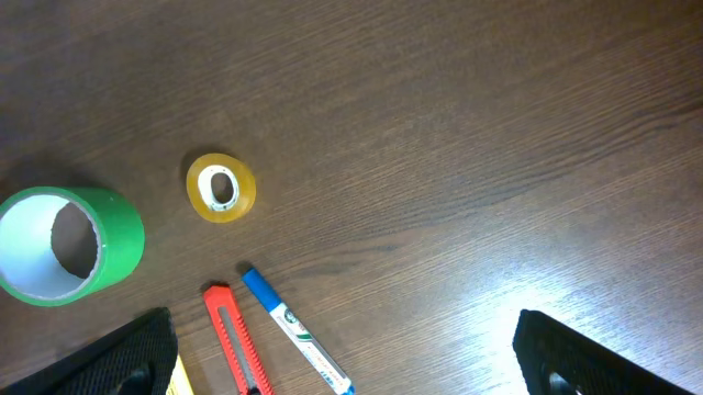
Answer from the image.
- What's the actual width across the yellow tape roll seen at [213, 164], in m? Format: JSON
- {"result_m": 0.055}
